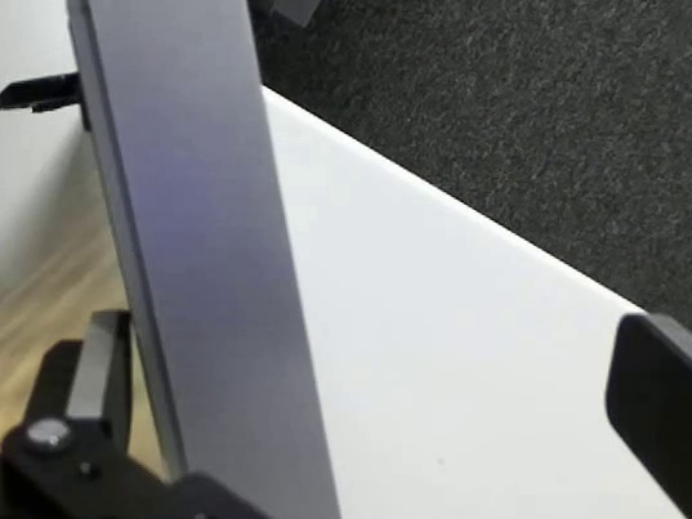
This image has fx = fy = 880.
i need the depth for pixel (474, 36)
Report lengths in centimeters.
The depth is 137.6 centimeters.
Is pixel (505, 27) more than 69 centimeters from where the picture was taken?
Yes
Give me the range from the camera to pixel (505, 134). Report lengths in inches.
Depth: 55.8 inches.
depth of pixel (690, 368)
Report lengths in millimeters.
Close to 153 millimeters.
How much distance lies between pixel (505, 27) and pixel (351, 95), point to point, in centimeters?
Close to 25.7 centimeters.
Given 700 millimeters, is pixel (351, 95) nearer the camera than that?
No
